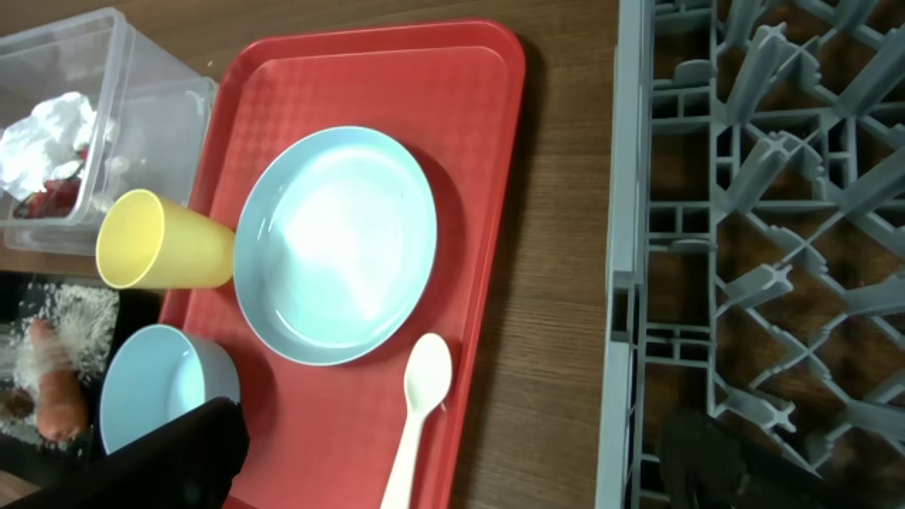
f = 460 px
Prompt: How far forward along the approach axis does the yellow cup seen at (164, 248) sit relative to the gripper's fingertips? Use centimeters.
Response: 22.9

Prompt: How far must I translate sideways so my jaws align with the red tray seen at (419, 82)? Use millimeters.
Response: left: 25

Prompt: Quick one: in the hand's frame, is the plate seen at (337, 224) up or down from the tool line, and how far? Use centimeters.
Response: down: 6.1

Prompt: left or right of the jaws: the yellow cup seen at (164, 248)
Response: left

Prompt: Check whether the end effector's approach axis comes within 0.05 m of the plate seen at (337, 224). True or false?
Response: false

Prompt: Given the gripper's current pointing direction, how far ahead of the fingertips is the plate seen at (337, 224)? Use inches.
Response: 10.8

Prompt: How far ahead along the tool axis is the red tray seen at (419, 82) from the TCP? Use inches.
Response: 12.6

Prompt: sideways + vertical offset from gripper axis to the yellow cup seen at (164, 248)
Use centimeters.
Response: left: 20.7, then down: 6.2

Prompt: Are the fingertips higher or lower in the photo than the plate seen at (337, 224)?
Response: lower

